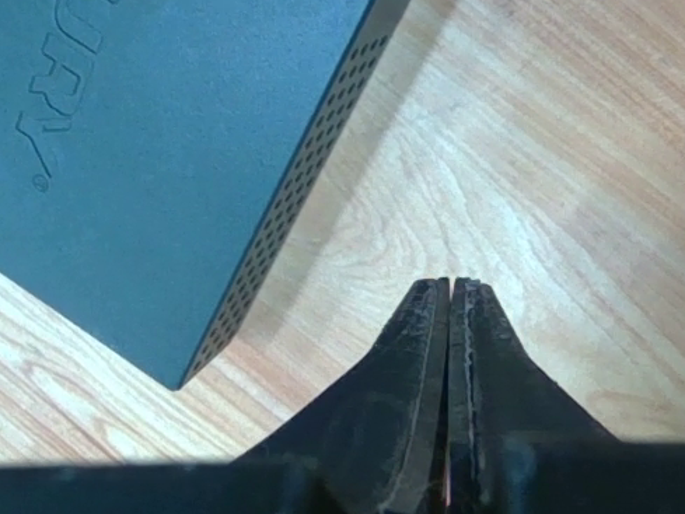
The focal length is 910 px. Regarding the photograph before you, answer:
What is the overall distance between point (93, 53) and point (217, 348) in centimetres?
7.2

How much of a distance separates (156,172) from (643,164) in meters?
0.095

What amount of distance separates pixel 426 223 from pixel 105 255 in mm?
67

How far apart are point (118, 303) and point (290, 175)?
0.051 m

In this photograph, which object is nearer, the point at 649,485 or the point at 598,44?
the point at 649,485

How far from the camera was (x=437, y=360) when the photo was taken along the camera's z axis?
0.109 metres

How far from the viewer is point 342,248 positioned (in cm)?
20.2

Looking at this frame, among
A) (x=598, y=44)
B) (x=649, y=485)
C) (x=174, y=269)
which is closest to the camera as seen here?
(x=649, y=485)

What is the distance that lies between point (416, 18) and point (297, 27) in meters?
0.029

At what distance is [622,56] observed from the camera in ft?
0.535

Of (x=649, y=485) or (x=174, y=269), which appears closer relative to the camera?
(x=649, y=485)

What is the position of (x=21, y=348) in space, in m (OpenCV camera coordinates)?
(-0.083, 0.023, 0.251)

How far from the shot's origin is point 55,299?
0.204 metres

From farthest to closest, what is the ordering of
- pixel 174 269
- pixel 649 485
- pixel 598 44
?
pixel 174 269 > pixel 598 44 > pixel 649 485

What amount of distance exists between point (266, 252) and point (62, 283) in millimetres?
44

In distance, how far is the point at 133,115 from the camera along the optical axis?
0.587ft

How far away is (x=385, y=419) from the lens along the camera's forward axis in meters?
0.090

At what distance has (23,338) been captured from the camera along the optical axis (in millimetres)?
249

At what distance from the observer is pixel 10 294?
0.245 metres

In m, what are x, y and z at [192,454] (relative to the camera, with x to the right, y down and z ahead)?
(-0.037, 0.050, 0.242)

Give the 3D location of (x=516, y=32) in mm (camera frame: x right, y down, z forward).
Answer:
(34, -43, 169)

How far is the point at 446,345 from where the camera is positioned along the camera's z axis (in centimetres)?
11.4
